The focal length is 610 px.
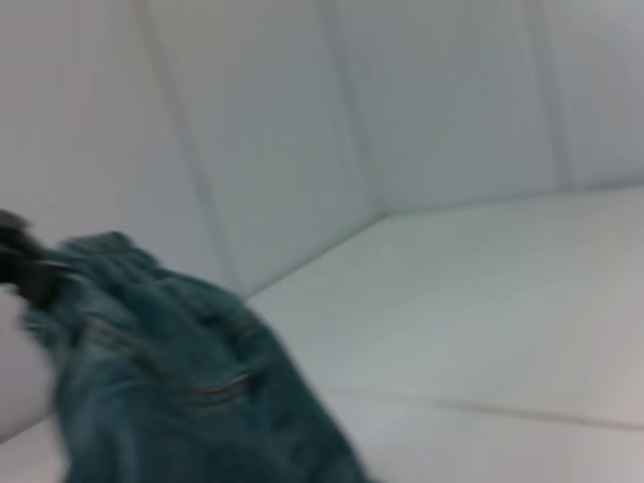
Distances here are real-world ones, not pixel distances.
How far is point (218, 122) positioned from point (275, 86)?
12.2 centimetres

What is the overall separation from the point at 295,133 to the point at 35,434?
590 mm

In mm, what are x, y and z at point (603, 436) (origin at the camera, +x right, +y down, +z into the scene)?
(176, 123, 393)

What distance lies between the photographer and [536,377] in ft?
1.596

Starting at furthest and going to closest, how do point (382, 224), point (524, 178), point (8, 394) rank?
1. point (382, 224)
2. point (524, 178)
3. point (8, 394)

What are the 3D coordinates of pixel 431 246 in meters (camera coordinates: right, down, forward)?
(0.160, 0.004, 0.949)

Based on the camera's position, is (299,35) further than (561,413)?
Yes

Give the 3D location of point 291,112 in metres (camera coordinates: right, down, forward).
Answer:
(-0.062, -0.221, 1.026)

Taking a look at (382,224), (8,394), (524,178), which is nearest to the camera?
(8,394)

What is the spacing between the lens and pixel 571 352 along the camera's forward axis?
50.7 centimetres

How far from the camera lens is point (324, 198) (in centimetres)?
109.6

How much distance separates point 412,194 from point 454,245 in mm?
222

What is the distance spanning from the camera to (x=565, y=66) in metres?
0.837

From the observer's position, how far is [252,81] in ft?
3.183

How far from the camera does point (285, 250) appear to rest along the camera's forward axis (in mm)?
1050

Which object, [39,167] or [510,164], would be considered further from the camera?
[510,164]

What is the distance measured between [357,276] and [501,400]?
470mm

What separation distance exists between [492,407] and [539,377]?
4.9 cm

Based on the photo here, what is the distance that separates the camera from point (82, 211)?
2.693ft

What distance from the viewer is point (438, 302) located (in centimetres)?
71.7

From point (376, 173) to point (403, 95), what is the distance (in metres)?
0.164

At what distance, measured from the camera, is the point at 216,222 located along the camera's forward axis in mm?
958

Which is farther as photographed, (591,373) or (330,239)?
(330,239)
